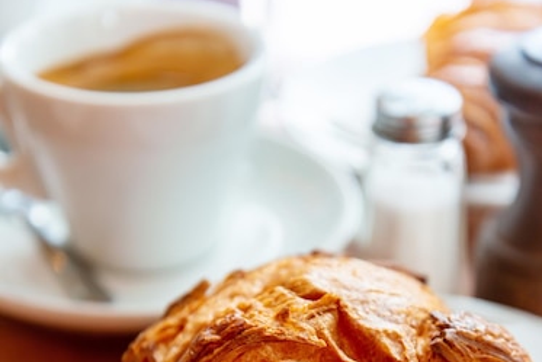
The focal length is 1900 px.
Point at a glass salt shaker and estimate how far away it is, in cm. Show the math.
Position in the image: (417, 182)
Endpoints: (414, 79), (435, 290)
Span in the image = sqrt((435 - 414)^2 + (290 - 79)^2) = 212 px
Physical span ≈ 8.5 cm
Distance = focal length * physical span / span in the image = 1900 * 8.5 / 212 = 76.2 cm
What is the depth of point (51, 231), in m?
0.807
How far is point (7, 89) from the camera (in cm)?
75.4
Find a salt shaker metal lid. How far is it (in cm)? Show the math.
Position in the image: (419, 112)
Endpoints: (375, 117), (461, 108)
Span in the image = sqrt((461 - 375)^2 + (117 - 108)^2) = 86 px
Physical span ≈ 3.3 cm
Distance = focal length * physical span / span in the image = 1900 * 3.3 / 86 = 72.9 cm
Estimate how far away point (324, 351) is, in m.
0.590
